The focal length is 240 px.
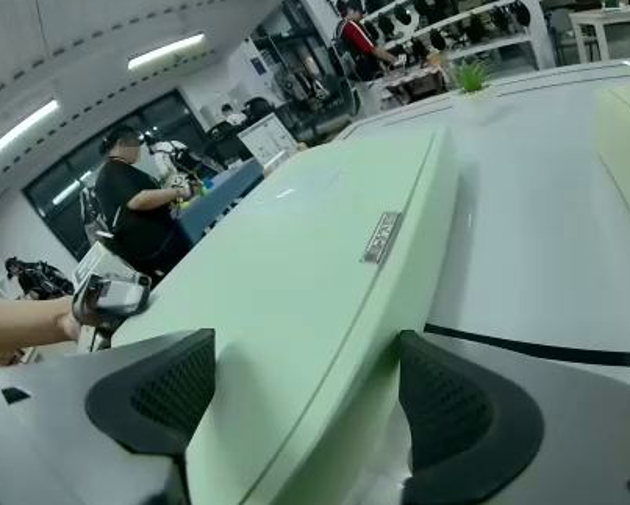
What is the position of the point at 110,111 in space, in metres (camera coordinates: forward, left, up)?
(2.872, 3.634, 2.336)

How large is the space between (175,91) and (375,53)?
400.9 cm

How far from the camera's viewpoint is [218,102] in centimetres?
381.8

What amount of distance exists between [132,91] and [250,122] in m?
3.168

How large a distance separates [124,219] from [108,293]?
1229mm

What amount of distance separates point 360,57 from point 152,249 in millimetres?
2835

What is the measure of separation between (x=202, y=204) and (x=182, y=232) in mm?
208

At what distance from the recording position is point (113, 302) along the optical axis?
177mm

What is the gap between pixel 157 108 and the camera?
11.618ft

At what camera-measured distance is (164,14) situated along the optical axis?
67.34 inches

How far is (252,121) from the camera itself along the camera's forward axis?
80.23 inches

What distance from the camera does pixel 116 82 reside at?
2406 millimetres

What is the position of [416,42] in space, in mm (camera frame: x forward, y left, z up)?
(1939, -1195, 2334)

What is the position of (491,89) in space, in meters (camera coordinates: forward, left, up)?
(0.230, -0.244, 0.211)

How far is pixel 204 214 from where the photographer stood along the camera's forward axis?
1328 mm

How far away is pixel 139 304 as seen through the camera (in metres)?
0.175

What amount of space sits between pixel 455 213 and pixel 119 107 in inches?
204.24

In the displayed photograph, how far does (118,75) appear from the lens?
90.19 inches
